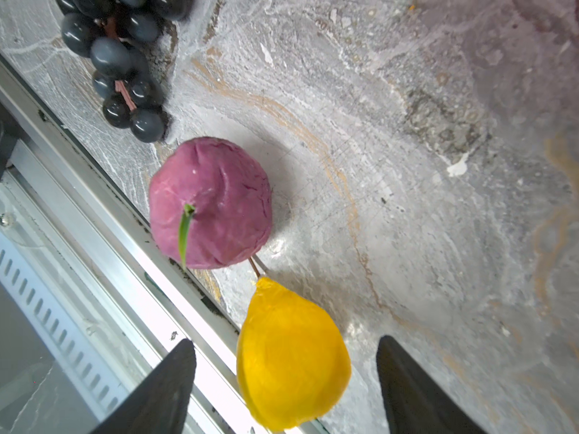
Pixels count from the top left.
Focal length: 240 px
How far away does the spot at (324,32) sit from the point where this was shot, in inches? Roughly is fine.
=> 5 in
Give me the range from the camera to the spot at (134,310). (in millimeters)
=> 178 mm
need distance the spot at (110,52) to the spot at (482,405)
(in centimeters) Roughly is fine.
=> 25 cm
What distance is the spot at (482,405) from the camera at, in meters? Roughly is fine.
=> 0.12 m
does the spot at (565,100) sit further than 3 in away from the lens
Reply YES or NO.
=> YES
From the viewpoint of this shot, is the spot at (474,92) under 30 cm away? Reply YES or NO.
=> YES
